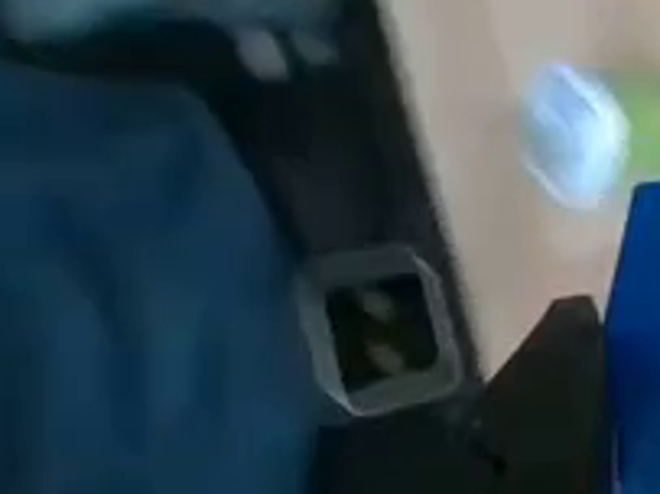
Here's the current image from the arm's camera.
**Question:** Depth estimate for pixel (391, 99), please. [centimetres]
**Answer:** around 37.3 centimetres

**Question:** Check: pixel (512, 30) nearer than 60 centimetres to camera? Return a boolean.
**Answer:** true

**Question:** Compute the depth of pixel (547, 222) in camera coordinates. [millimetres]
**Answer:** around 313 millimetres

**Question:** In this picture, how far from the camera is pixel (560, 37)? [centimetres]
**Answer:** around 29.5 centimetres

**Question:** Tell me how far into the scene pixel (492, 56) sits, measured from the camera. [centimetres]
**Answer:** around 32.4 centimetres

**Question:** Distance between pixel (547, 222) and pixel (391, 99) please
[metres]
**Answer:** around 0.086 metres

